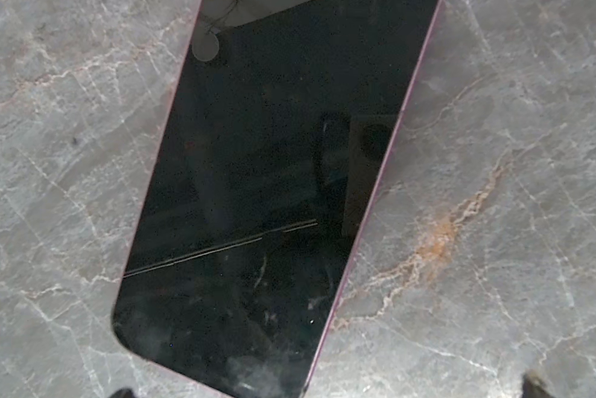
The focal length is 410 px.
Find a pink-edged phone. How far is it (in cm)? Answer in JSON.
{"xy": [320, 2], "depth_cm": 12.5}
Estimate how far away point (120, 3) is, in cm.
14.1
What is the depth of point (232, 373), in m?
0.137
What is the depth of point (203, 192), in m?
0.133
